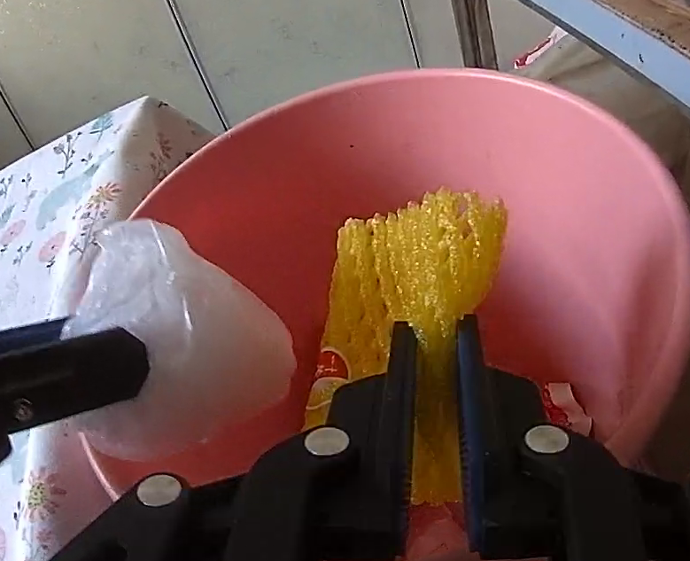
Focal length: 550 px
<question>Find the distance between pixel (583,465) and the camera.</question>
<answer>That's 7.2 cm.</answer>
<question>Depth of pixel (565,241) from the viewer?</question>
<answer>I'd say 23.8 cm.</answer>
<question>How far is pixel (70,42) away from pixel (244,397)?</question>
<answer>About 94.0 cm.</answer>
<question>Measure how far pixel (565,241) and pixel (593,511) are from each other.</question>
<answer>I get 19.6 cm.</answer>
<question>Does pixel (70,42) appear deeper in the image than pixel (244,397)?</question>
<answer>yes</answer>
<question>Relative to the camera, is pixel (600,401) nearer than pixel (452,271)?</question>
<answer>no</answer>
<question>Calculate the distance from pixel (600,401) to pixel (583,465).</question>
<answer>Somewhere around 22.8 cm.</answer>
